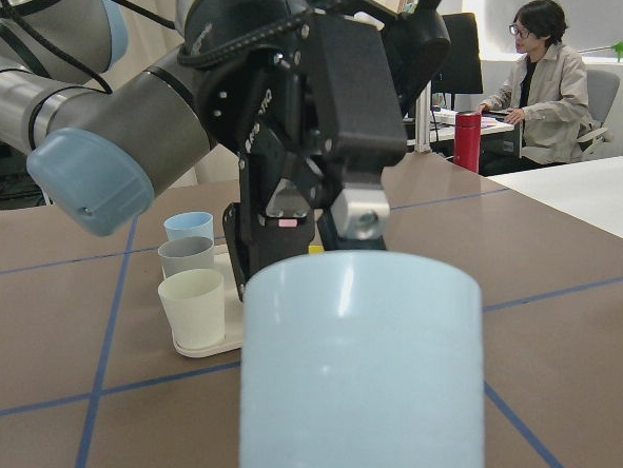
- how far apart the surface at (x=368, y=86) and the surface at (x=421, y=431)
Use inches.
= 4.7
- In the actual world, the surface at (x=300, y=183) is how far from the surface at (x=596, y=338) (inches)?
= 19.9
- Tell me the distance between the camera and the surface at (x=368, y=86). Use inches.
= 7.1
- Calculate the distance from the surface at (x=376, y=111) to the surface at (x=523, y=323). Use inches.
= 19.8
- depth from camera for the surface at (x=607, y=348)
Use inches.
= 21.2
